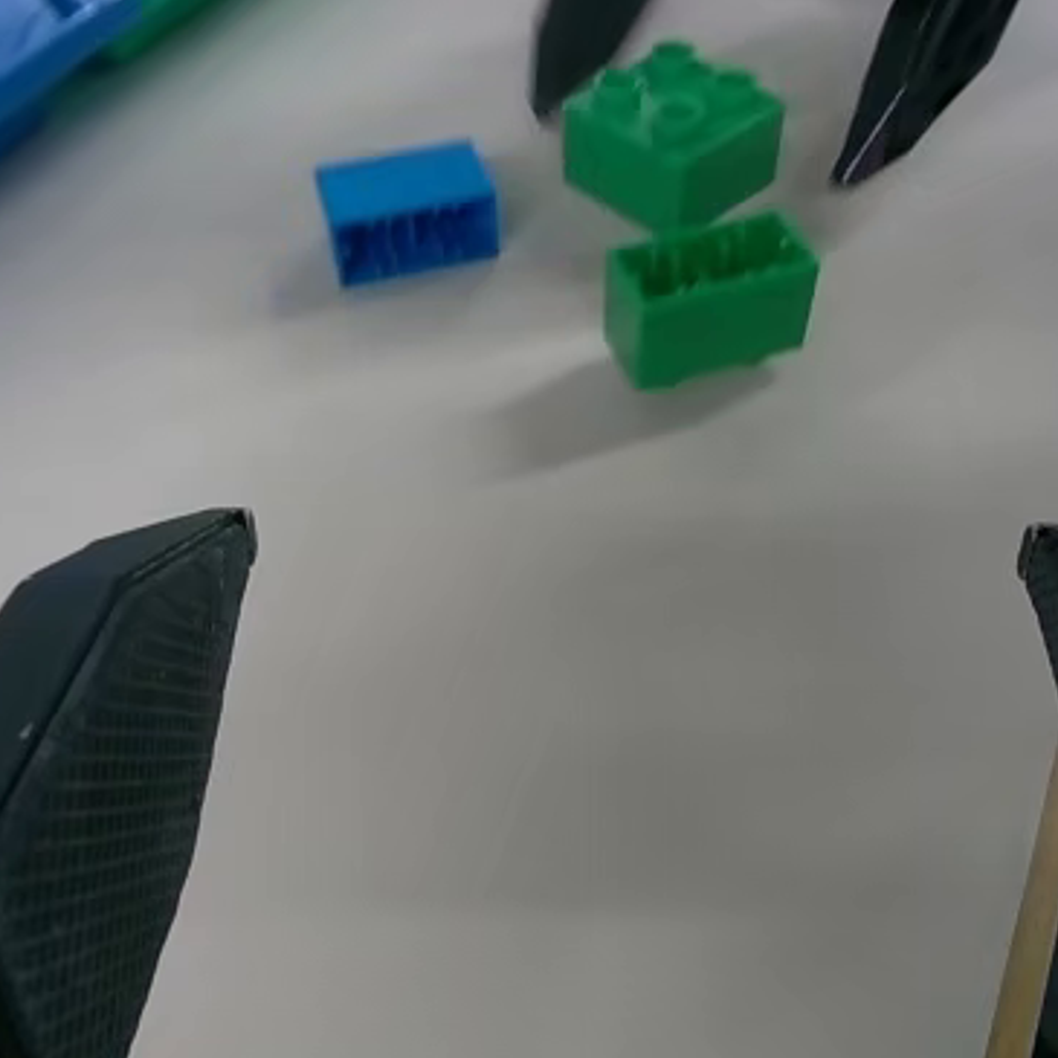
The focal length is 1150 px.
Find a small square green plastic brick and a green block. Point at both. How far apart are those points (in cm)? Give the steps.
Small square green plastic brick: pixel (671, 134), depth ≈ 21.4 cm
Green block: pixel (697, 300), depth ≈ 18.3 cm
Offset in the image plane ≈ 3.6 cm
Depth offset = 21.4 − 18.3 = 3.1 cm
Straight-line distance = √(offset in the image plane² + depth offset²) = √(3.6² + 3.1²) = 4.8 cm
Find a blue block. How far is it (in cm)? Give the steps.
Position in the image: (407, 213)
Edge pixels: (331, 227), (493, 196)
Apparent span = √((493 − 331)² + (227 − 196)²) = 165 px
Real span ≈ 3.1 cm
Depth = focal length × real span / apparent span = 1150 × 3.1 / 165 = 21.6 cm
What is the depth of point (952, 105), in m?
0.251
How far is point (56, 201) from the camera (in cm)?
24.4
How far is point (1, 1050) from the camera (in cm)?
6.1
